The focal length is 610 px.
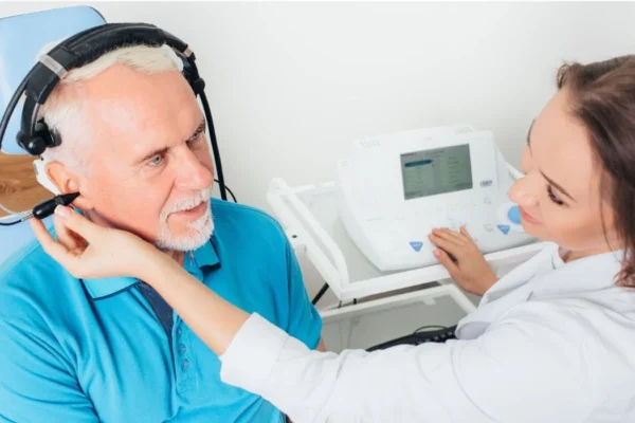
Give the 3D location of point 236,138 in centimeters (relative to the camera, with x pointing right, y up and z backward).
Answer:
(-21, 19, -162)

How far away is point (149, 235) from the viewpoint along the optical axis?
37.6 inches

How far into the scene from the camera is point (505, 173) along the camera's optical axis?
4.66ft

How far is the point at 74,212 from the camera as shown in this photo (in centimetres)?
87

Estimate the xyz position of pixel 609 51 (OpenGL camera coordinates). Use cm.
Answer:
(90, 50, -189)

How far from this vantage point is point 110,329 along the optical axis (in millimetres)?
934

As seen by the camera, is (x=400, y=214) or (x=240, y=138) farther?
(x=240, y=138)

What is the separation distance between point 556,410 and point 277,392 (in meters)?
0.38

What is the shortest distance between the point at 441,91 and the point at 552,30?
0.38m

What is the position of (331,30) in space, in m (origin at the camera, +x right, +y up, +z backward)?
(0.04, 0.47, -1.57)

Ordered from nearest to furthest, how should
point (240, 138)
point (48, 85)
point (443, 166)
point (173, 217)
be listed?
1. point (48, 85)
2. point (173, 217)
3. point (443, 166)
4. point (240, 138)

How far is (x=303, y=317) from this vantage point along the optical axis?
3.92ft

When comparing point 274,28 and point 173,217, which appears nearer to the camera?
point 173,217

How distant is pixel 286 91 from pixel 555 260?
2.79ft

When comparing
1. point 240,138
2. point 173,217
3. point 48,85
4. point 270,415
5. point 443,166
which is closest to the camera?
point 48,85

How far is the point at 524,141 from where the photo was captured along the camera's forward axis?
1.94 metres

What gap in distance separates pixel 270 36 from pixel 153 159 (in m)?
0.74

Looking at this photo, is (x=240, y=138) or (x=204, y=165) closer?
(x=204, y=165)

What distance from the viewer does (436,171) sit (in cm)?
137

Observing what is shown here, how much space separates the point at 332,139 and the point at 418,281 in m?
0.61

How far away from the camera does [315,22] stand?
5.09 ft

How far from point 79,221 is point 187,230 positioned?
162 mm

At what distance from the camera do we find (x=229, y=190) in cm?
165
